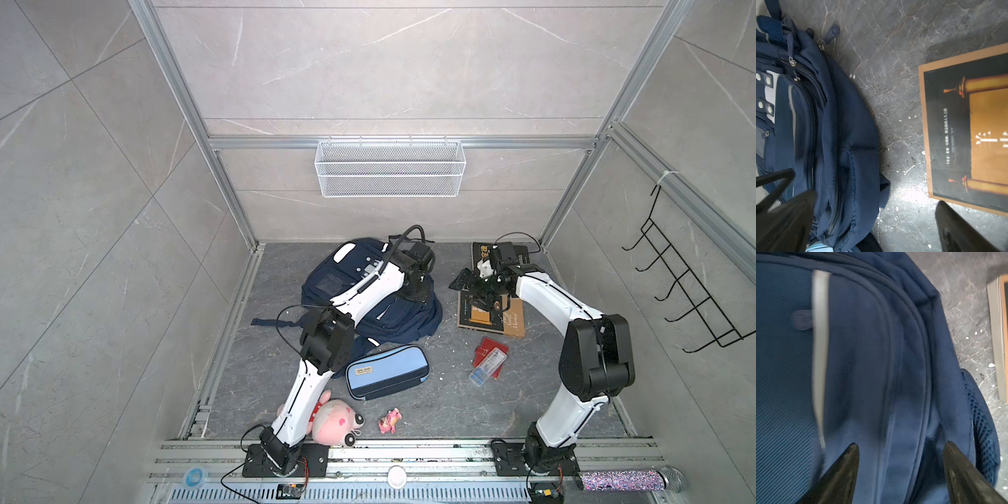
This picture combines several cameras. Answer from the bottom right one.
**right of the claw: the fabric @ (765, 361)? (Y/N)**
N

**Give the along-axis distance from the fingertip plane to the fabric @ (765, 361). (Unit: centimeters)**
3.7

